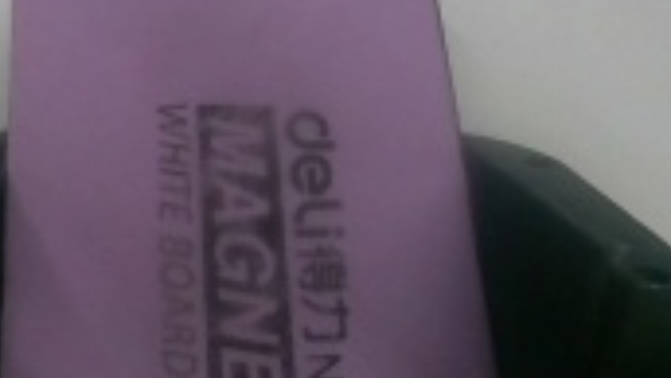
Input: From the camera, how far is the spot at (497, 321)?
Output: 9.6 cm
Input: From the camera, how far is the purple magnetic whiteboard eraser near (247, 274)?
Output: 8.6 cm
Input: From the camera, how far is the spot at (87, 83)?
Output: 8.9 cm
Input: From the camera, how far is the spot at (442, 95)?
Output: 9.8 cm
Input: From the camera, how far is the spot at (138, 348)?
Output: 8.2 cm
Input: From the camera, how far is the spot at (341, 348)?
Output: 8.6 cm
